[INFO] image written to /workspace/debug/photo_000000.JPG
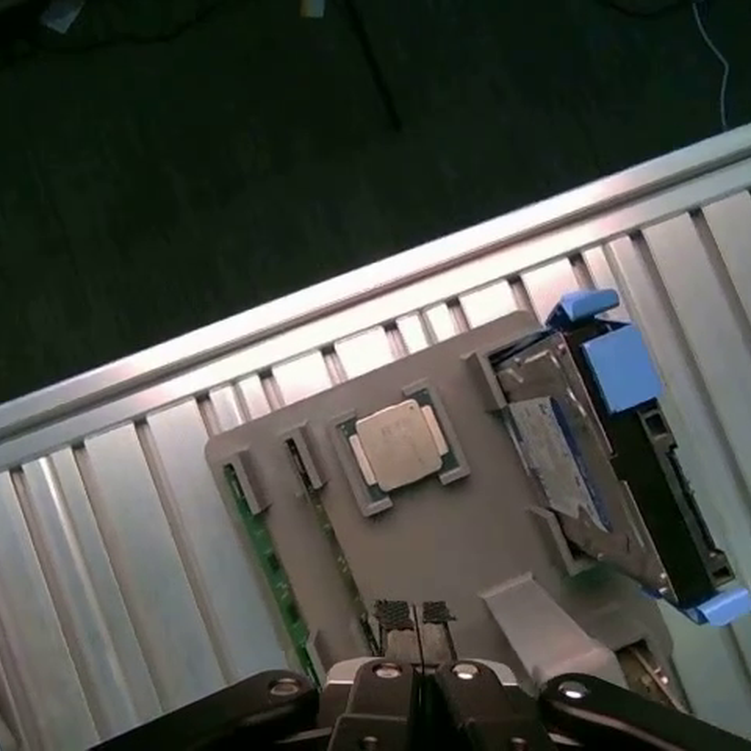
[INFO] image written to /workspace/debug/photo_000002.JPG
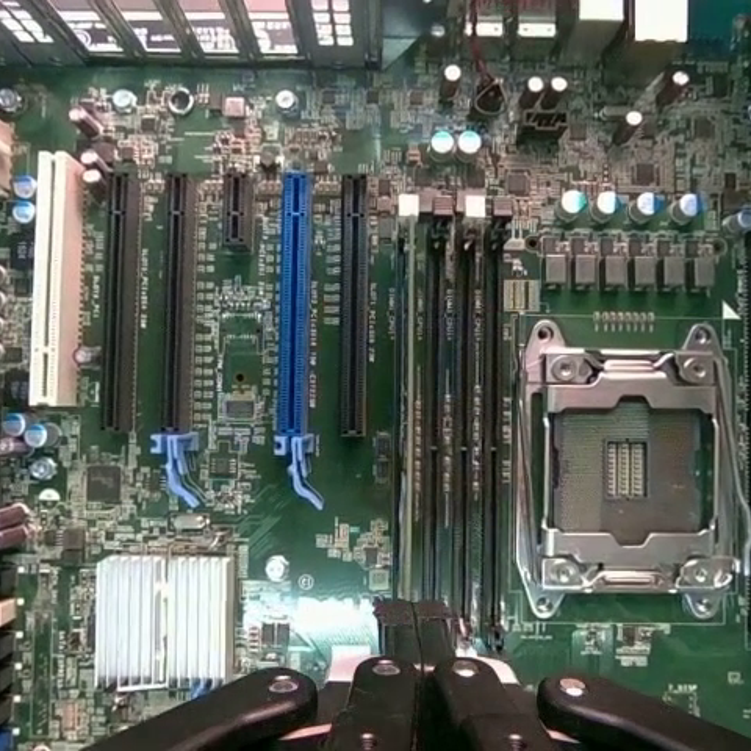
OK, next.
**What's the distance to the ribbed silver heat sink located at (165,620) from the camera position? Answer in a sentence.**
The depth is 205 millimeters.

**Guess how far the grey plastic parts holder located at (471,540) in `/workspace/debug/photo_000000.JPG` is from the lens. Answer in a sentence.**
I'd estimate 351 millimeters.

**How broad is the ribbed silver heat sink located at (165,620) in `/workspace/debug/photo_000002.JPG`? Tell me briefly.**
Approximately 45 millimeters.

